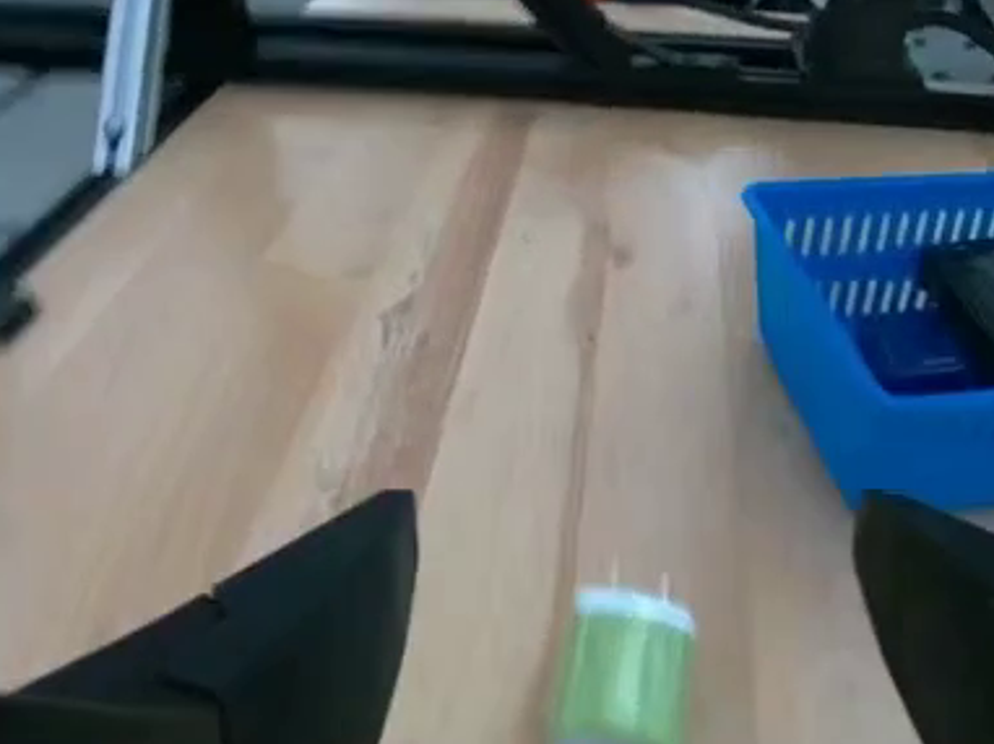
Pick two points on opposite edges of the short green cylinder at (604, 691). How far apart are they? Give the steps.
True span ≈ 2.7 cm
Edge pixels: (558, 684), (687, 705)
Apparent span = √((687 - 558)² + (705 - 684)²) = 131 px
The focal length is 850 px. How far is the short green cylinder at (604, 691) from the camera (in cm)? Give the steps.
Distance = focal length · true span / apparent span = 850 · 2.7 / 131 = 17.5 cm
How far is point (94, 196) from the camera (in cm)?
38.5
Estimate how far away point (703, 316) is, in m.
0.326
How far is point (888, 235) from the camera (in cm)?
29.9
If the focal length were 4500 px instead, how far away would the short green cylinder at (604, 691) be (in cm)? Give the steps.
Distance = focal length · true span / apparent span = 4500 · 2.7 / 131 = 92.7 cm
